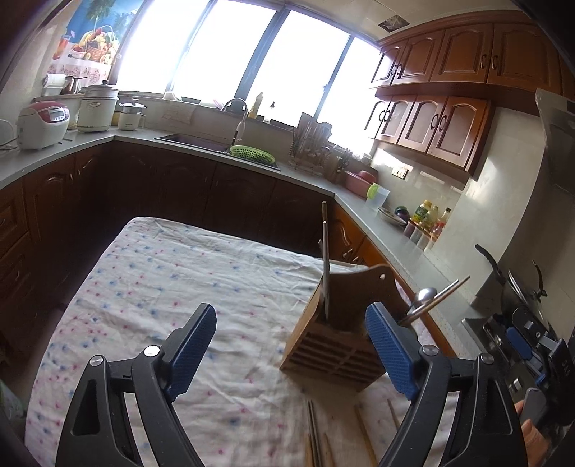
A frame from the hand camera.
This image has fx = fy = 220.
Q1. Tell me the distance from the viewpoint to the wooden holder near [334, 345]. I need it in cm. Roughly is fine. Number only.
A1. 23

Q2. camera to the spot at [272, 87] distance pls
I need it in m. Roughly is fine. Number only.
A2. 1.39

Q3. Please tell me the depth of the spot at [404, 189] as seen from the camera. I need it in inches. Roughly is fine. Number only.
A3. 62

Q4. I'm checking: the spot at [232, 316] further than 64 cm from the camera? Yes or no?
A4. no

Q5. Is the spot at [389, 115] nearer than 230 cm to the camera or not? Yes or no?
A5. yes

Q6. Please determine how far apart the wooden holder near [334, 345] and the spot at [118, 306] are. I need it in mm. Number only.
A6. 290

